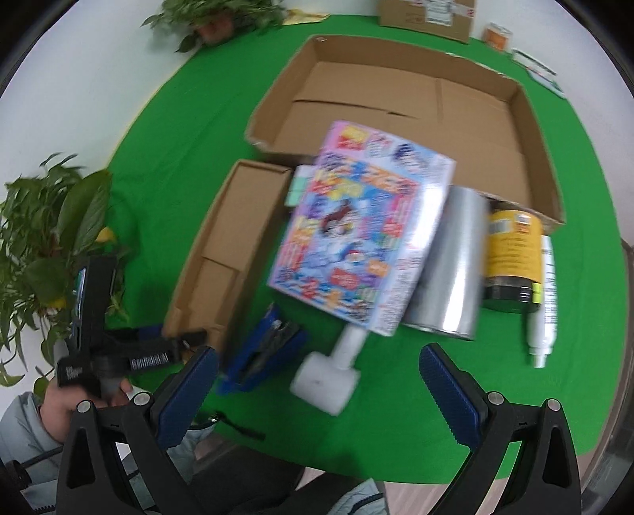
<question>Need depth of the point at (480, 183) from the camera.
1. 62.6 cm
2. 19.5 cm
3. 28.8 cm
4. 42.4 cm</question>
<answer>3</answer>
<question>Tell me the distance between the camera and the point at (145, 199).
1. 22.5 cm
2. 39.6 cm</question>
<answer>2</answer>
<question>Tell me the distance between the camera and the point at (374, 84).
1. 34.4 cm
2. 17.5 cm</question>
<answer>1</answer>
